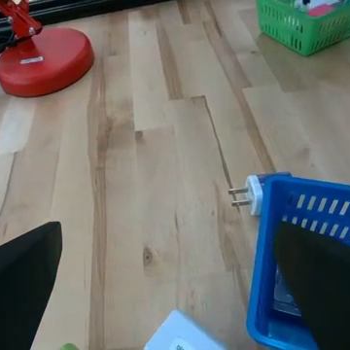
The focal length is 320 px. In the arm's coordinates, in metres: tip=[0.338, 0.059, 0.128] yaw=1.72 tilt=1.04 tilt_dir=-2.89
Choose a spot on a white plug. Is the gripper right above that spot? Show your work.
White plug: pixel (247, 193)
Spot straight below the gripper: (190, 326)
Gap right in the image ≈ 0.058 m
Gap up in the image ≈ 0.106 m
Image right, in the arm's axes = (cos(yaw), sin(yaw)) = (cos(1.72), sin(1.72)) = (-0.149, 0.989)
Image up, in the arm's axes = (-sin(yaw), cos(yaw)) = (-0.989, -0.149)
Move = gap right × image right + gap up × image up = 0.058 × (-0.149, 0.989) + 0.106 × (-0.989, -0.149) = (-0.113, 0.042) m
Goal = tip + move = (0.338, 0.059) + (-0.113, 0.042) = (0.225, 0.101) m
Length of the move = √((-0.113)² + 0.042²) = 0.121 m
Lined up (within 0.02 m)? 0.121 ≥ 0.02, so no
